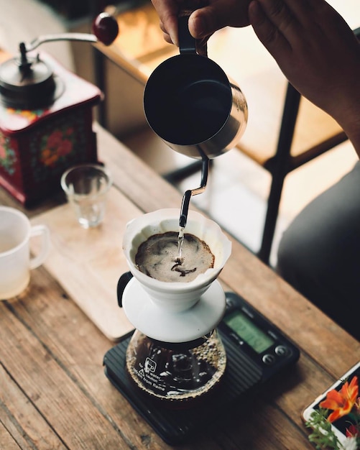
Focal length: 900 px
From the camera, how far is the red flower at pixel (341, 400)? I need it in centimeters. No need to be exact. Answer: 83 centimeters
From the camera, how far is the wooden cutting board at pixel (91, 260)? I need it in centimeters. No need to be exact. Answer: 117 centimeters
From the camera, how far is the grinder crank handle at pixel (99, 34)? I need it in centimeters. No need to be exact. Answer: 120 centimeters
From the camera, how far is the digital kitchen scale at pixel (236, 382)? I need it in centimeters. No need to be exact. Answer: 100 centimeters
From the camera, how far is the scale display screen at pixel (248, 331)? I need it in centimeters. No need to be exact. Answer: 107 centimeters
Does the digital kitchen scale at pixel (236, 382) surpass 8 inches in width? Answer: No
